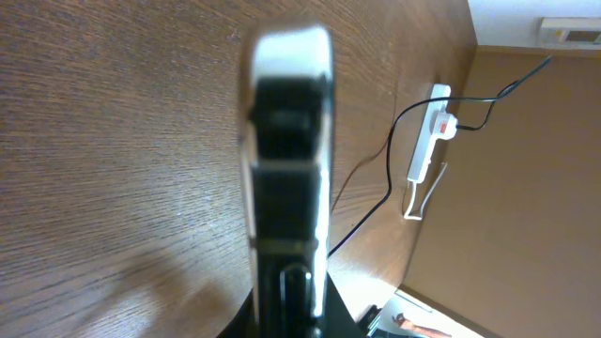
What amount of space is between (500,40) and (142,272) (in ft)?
3.21

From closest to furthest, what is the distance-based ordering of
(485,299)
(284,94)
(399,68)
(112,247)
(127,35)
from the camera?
(284,94), (127,35), (112,247), (399,68), (485,299)

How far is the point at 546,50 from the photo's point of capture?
0.80m

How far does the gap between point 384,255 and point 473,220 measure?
0.39 metres

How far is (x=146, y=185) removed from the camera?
6.67 inches

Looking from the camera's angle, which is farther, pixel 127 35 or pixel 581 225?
pixel 581 225

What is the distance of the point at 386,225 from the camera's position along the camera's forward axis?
623 millimetres

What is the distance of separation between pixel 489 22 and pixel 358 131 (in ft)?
1.98

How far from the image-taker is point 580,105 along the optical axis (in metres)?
0.77

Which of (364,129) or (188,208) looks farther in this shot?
(364,129)

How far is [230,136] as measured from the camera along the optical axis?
0.21 m

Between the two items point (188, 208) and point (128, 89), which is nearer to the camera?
point (128, 89)

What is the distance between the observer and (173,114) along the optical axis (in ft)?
0.56

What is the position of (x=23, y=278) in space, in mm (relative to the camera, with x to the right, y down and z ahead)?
(-123, 48, 134)

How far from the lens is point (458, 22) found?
0.64 m

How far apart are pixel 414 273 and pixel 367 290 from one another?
0.43 metres

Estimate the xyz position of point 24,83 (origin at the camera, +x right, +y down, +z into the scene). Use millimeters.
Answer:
(-107, -34, 117)

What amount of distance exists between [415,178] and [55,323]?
2.016ft

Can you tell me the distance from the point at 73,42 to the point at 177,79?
0.162 ft

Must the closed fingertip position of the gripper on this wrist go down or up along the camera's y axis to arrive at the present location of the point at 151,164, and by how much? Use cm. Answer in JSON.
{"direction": "up", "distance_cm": 3.7}

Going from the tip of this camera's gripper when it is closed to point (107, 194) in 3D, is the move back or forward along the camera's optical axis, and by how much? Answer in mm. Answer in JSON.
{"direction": "forward", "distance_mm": 58}

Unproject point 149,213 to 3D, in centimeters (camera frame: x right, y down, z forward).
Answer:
(-8.8, 2.5, 17.5)

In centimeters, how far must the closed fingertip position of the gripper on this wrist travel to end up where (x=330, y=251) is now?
33.3

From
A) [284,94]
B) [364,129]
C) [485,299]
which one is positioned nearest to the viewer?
[284,94]

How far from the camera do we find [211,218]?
21.7 centimetres

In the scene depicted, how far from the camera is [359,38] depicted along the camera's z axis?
1.045 ft

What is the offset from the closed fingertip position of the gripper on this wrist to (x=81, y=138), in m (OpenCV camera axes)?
(-0.099, -0.048, 0.042)
